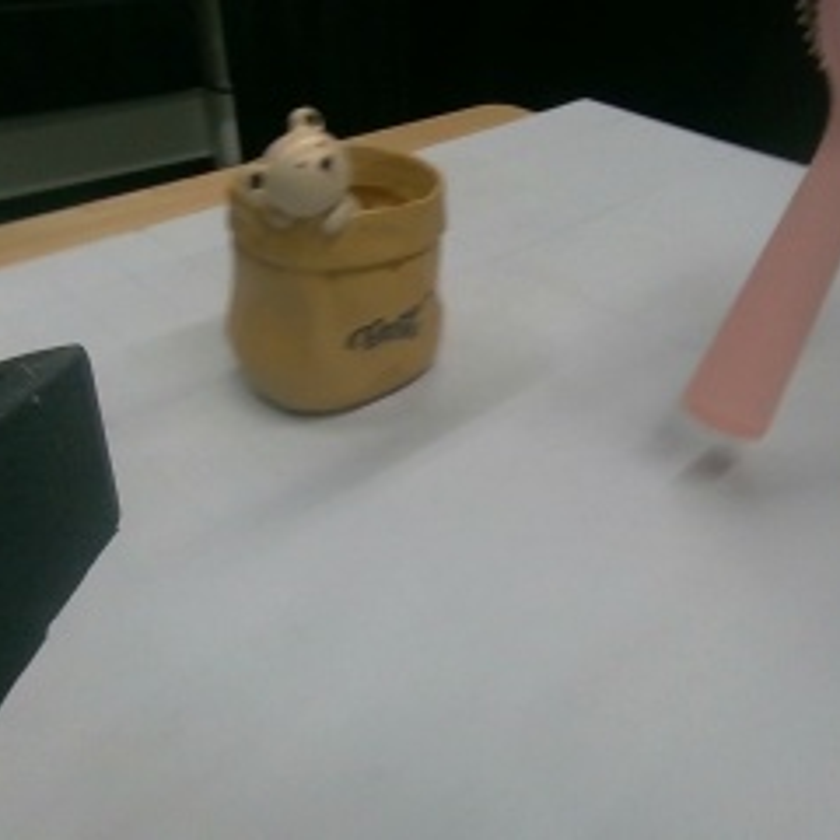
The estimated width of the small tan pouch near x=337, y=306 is 7 centimeters.
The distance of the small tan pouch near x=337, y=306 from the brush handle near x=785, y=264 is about 14 centimeters.
